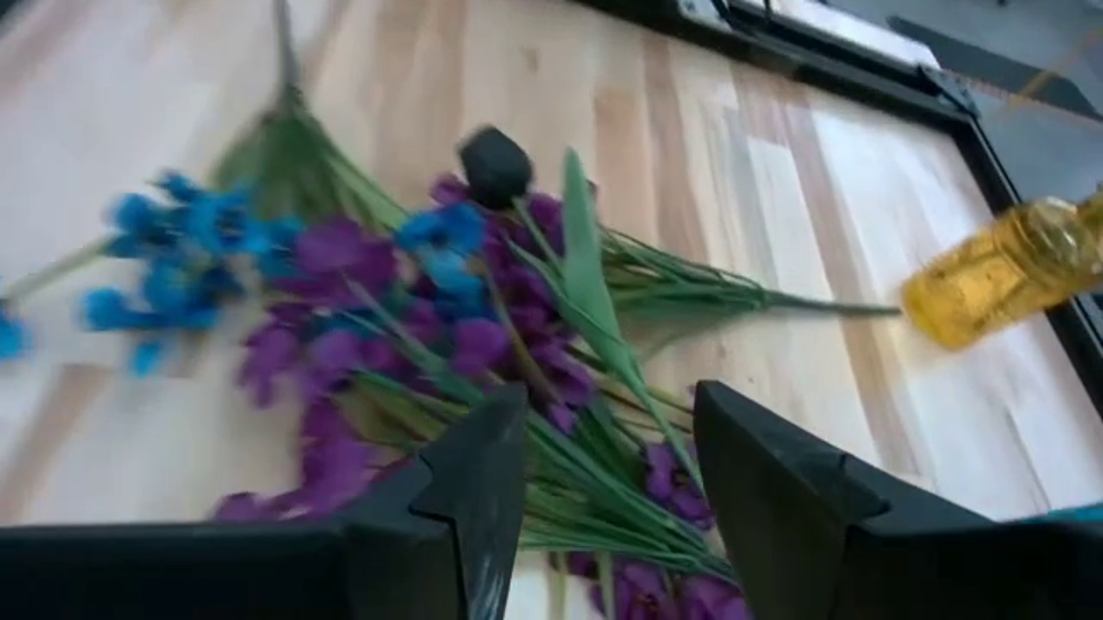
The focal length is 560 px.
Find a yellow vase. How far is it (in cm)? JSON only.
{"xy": [1000, 267], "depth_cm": 34.9}
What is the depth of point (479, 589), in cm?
7.2
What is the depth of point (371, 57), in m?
0.356
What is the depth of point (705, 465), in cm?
9.9
